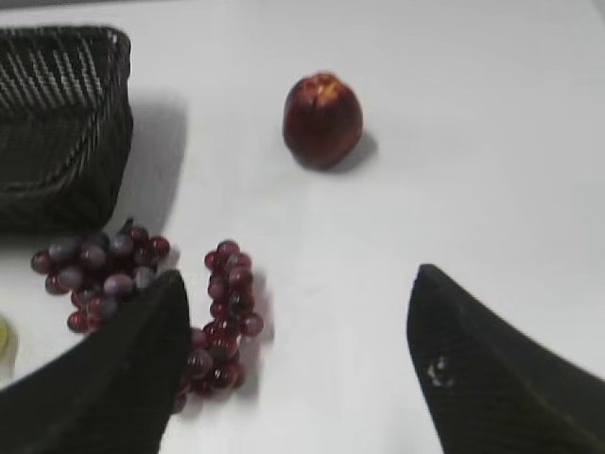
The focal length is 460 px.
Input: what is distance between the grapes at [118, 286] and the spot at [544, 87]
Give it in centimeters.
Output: About 40.1 centimeters.
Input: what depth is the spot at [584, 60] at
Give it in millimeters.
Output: I'd say 445 millimeters.
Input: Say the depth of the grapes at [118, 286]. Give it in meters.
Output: 0.311 meters from the camera.
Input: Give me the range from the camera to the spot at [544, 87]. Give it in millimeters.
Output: 432 millimeters or so.
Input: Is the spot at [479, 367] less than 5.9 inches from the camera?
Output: Yes
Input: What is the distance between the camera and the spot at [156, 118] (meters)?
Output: That's 0.457 meters.
